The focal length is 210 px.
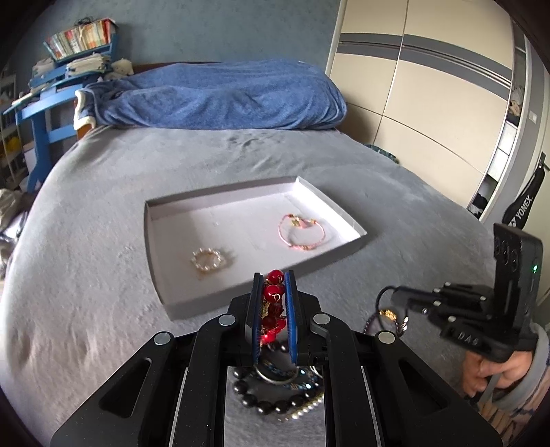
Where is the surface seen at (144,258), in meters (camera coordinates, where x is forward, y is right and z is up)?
(0.241, -0.174, -0.041)

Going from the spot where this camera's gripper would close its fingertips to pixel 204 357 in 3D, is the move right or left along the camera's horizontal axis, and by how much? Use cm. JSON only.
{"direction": "left", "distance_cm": 2.3}

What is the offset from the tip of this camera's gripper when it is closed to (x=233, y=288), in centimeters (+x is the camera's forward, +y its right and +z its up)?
(6.7, -4.1, -2.4)

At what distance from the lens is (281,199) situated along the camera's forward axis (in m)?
0.395

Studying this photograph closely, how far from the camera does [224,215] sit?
0.335m

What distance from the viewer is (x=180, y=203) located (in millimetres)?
313

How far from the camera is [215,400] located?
0.137 feet

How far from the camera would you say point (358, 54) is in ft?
4.217

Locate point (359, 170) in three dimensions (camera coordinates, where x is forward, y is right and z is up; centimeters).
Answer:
(64.4, 27.6, 19.0)

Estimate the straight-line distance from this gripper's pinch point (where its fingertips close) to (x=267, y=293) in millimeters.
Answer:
18

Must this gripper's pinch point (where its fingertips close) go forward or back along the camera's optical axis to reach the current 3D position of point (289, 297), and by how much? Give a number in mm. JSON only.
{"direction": "back", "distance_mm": 37}

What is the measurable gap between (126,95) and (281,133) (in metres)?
0.755

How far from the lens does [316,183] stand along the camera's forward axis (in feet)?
1.640

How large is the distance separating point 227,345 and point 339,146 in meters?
0.928

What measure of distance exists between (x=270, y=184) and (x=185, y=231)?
0.588ft

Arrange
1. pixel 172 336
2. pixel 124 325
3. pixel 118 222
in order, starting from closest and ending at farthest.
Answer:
1. pixel 172 336
2. pixel 124 325
3. pixel 118 222

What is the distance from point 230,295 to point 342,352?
162 mm

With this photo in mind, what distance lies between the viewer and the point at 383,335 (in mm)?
65

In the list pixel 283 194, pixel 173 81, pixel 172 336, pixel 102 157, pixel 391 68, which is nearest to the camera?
pixel 172 336

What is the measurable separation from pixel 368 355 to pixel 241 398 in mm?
138

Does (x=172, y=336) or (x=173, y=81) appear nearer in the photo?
(x=172, y=336)

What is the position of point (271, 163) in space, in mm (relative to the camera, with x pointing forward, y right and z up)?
(553, -12, 173)

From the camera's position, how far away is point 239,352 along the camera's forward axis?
0.215ft

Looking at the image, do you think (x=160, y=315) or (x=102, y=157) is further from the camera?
(x=102, y=157)

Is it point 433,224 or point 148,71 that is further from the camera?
point 148,71

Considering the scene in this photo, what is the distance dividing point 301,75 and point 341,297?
3.767 ft

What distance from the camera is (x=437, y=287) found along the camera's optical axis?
275mm
